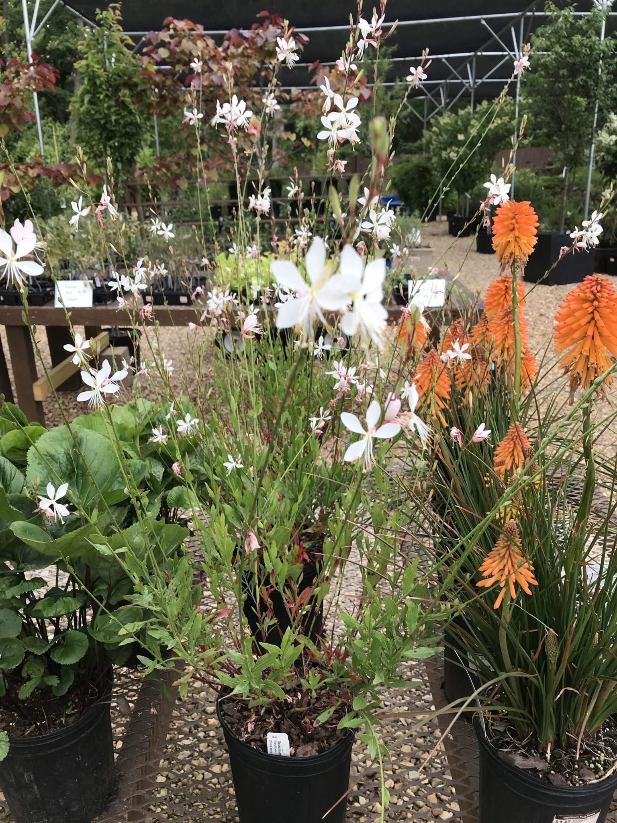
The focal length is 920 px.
need width of the black plastic pot in background at pixel (562, 265)
Use centimetres. No need to be exact. Just the number.
34

What is the depth value of the black pot rim at pixel (276, 757) in centimetres? No need to be exact. Just the number.
158

Compute the depth of the black plastic pot in background at pixel (562, 265) in camera coordinates. Use centimetres. No need to be exact. Just the number.
481

